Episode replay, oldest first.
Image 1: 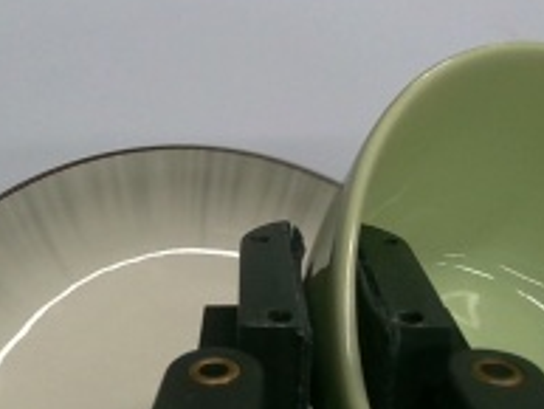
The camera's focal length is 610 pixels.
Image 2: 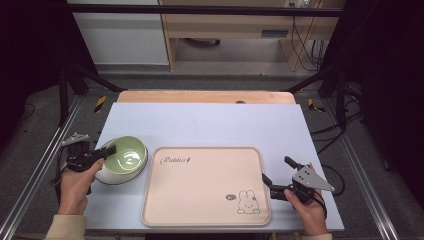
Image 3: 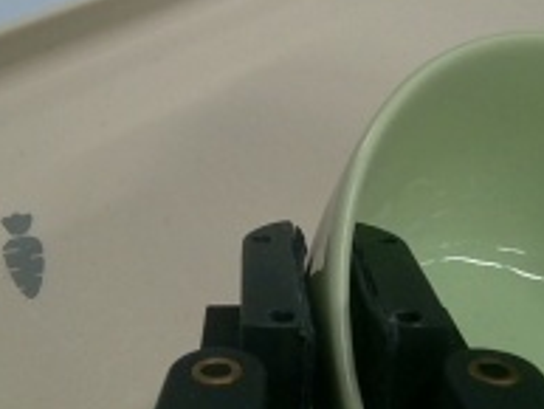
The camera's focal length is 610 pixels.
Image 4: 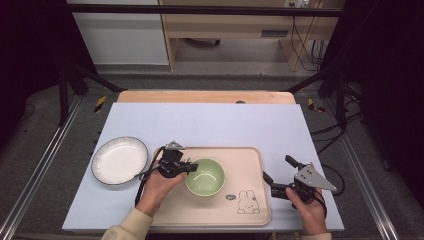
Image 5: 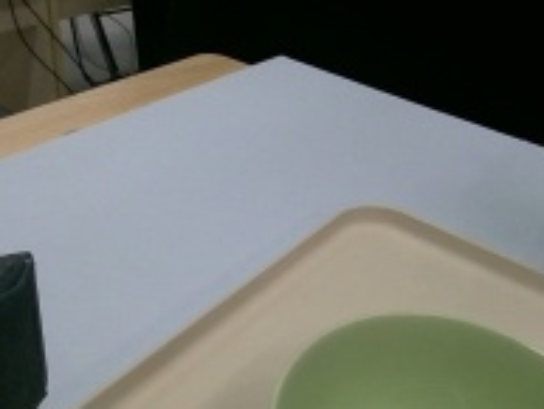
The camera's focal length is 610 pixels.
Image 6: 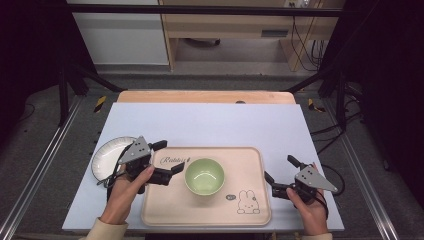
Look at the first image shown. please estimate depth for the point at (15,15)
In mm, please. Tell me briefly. Its depth is about 264 millimetres.
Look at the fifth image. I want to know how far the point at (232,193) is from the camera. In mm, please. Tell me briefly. Roughly 431 millimetres.
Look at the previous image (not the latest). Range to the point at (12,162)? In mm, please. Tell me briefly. 438 millimetres or so.
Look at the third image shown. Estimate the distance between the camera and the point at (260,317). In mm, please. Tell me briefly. The depth is 78 millimetres.
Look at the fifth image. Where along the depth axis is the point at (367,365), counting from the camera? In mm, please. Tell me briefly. I'd say 244 millimetres.
